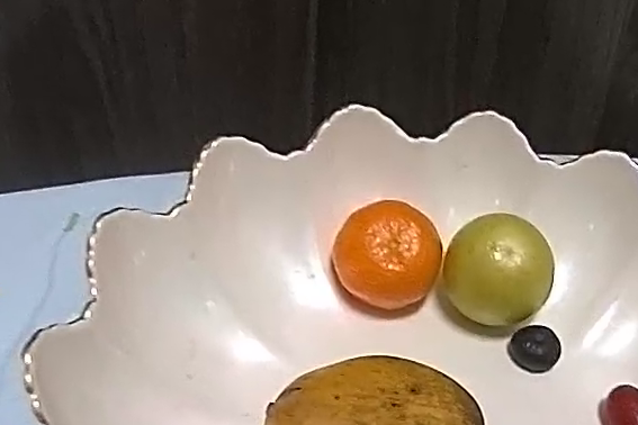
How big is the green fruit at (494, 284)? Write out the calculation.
Physical size ≈ 4.9 cm
Edges: (483, 329), (512, 215)
Apparent size = √((512 − 483)² + (329 − 215)²) = 118 px
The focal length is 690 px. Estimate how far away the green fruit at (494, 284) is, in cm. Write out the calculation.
Distance = focal length × physical size / apparent size = 690 × 4.9 / 118 = 28.7 cm
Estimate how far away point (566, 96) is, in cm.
44.2
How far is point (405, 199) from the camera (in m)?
0.304
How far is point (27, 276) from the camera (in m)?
0.321
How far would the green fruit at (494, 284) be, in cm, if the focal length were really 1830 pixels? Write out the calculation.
Distance = focal length × physical size / apparent size = 1830 × 4.9 / 118 = 76.0 cm
